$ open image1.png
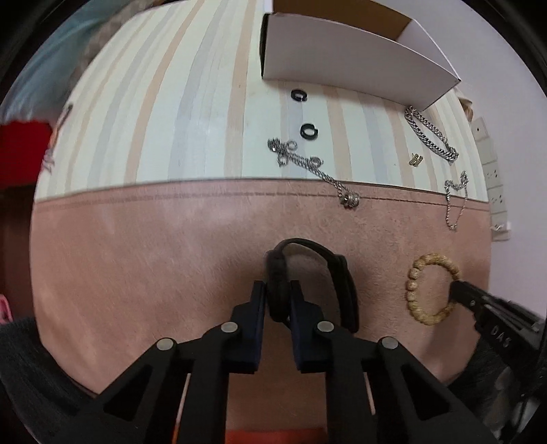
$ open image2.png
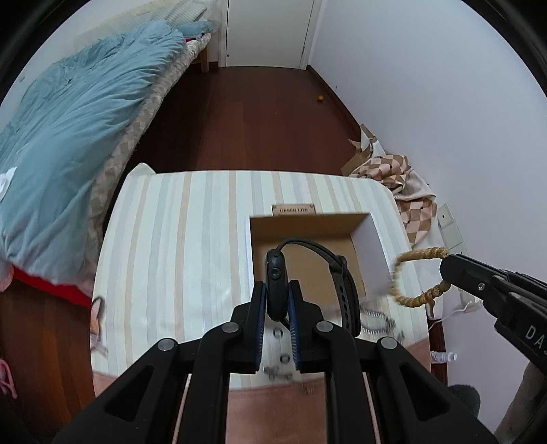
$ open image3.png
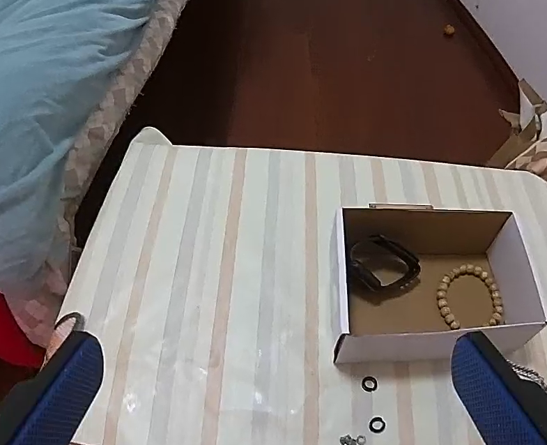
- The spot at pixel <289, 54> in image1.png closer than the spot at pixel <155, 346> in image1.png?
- no
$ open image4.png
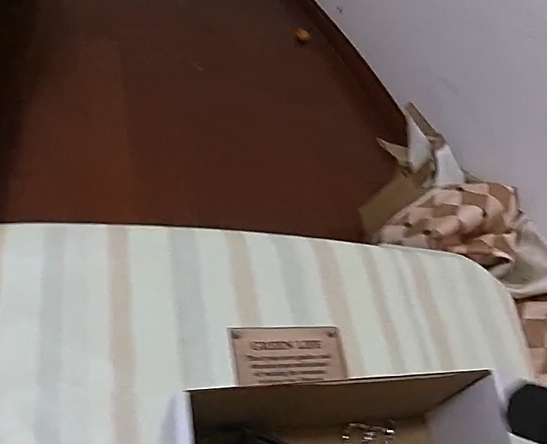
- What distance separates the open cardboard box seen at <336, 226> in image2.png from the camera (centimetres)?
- about 30.1 centimeters
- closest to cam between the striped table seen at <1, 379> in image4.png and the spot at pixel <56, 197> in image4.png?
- the striped table seen at <1, 379> in image4.png
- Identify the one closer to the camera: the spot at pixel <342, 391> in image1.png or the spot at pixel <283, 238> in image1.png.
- the spot at pixel <342, 391> in image1.png
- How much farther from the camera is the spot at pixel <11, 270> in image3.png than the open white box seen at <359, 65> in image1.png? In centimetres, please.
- 27.0 centimeters
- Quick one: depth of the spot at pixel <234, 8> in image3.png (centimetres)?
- about 172.5 centimeters
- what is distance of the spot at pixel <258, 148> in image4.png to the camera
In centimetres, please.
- about 114.1 centimeters
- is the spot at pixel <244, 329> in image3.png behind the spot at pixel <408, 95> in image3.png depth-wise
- no
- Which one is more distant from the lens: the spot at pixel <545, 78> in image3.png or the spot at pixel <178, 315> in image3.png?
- the spot at pixel <545, 78> in image3.png
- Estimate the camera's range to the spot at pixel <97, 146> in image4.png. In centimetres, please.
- about 100.2 centimeters
